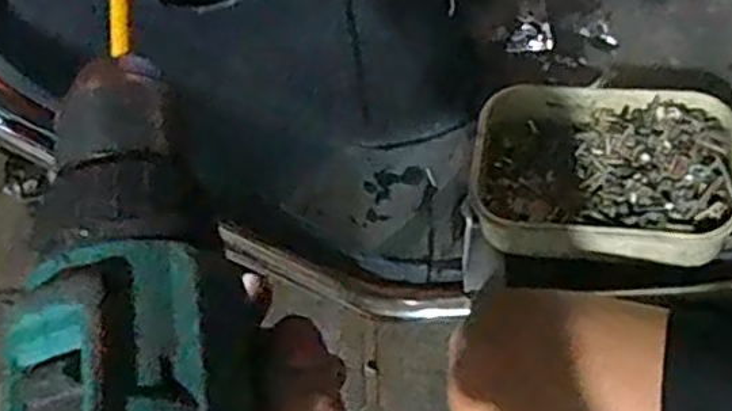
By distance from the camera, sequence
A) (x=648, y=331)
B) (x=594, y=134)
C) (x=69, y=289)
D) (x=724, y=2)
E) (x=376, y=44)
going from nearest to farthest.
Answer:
(x=69, y=289) < (x=648, y=331) < (x=376, y=44) < (x=594, y=134) < (x=724, y=2)

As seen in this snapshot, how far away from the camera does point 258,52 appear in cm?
49.9

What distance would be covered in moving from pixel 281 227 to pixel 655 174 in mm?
259

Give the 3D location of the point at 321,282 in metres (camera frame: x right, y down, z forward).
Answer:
(-0.029, 0.052, 0.542)

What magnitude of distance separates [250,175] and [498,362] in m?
0.205

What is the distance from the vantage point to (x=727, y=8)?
0.674m

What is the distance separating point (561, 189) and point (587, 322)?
15.5 centimetres

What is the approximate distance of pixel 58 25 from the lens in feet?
1.337

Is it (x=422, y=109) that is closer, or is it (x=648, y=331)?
(x=648, y=331)

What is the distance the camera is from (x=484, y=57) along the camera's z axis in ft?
2.319

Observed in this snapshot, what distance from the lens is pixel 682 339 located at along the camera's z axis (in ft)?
1.523

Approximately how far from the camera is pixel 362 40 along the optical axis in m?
0.520

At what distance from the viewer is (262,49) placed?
0.498 meters

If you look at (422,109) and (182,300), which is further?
(422,109)

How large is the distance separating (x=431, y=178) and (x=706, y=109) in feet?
0.689

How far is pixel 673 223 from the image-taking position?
0.520 meters

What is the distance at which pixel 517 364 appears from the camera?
45.4 centimetres

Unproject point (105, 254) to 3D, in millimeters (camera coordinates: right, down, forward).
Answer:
(-63, 12, 196)

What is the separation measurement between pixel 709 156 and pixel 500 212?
0.496 feet

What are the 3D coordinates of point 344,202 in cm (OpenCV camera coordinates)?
(-1.5, -0.2, 59.2)

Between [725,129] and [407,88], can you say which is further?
[407,88]

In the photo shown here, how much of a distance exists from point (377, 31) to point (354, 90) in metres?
0.051

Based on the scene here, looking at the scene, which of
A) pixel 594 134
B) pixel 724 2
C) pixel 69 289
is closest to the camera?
pixel 69 289
